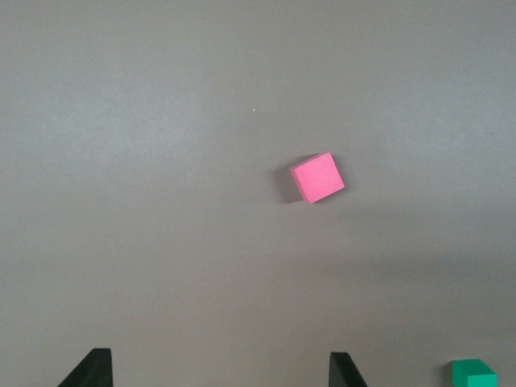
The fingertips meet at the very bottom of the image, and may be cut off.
Laterally, the pink cube @ (x=318, y=177) lies away from the gripper tips by 12.2 cm right.
To point right at the pink cube @ (x=318, y=177), the image-frame shift for the gripper is up.
The forward distance from the fingertips along the tool axis to the pink cube @ (x=318, y=177) is 41.0 cm.
